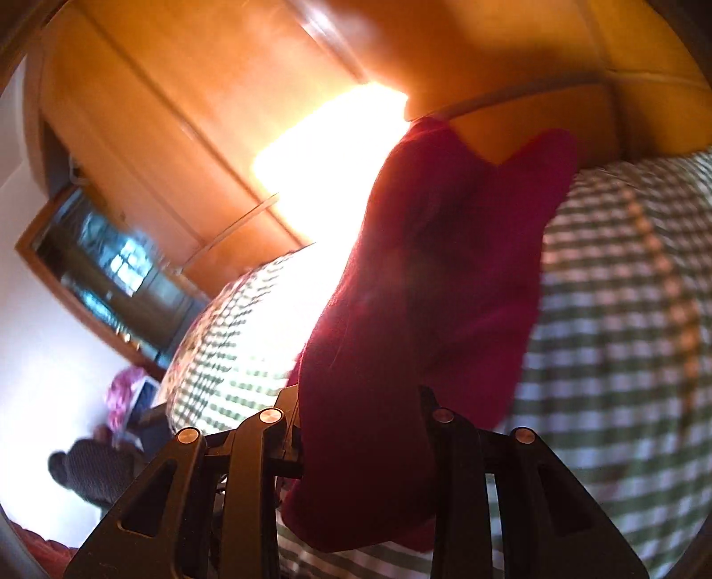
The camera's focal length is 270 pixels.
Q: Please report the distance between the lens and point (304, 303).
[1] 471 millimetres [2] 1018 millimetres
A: [1] 471 millimetres
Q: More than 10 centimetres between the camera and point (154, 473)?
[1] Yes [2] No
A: [2] No
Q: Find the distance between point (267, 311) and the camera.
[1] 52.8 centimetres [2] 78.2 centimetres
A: [1] 52.8 centimetres
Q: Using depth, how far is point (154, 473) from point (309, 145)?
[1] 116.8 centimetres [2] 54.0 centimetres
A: [2] 54.0 centimetres
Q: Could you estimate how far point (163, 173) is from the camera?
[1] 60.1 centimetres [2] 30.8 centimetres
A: [1] 60.1 centimetres
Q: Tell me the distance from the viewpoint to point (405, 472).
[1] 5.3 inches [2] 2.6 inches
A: [2] 2.6 inches
